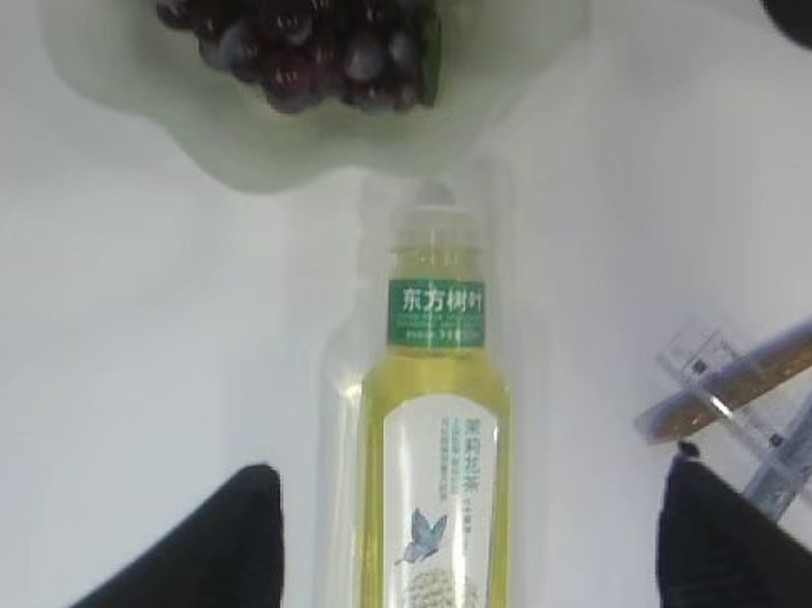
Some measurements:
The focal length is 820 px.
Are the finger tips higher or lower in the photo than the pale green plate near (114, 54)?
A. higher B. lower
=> B
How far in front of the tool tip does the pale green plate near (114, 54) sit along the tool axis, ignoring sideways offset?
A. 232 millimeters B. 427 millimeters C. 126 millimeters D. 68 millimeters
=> A
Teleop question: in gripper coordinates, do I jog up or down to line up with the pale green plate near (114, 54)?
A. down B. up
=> B
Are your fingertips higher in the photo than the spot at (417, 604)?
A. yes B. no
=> A
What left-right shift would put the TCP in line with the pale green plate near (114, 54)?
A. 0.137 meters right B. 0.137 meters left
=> B
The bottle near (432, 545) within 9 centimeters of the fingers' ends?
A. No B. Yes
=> A
